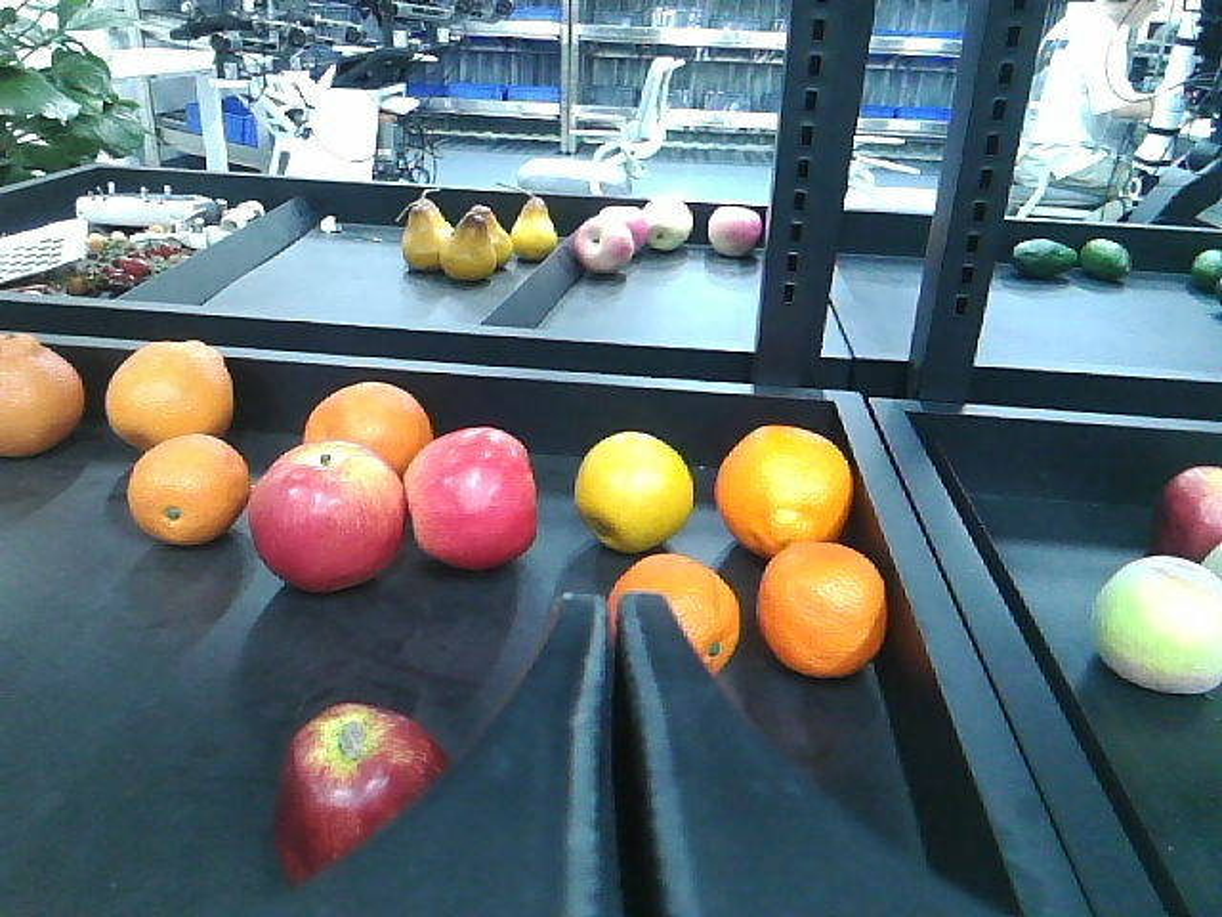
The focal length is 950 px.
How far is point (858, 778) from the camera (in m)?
0.48
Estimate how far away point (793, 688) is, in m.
0.54
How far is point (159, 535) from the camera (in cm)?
63.6
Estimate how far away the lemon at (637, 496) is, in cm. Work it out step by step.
Physical size: about 8.0 cm
Edge pixels: (602, 442), (666, 539)
Apparent size = sqrt((666 - 602)^2 + (539 - 442)^2) = 116 px
Depth = focal length * physical size / apparent size = 950 * 8.0 / 116 = 65.5 cm
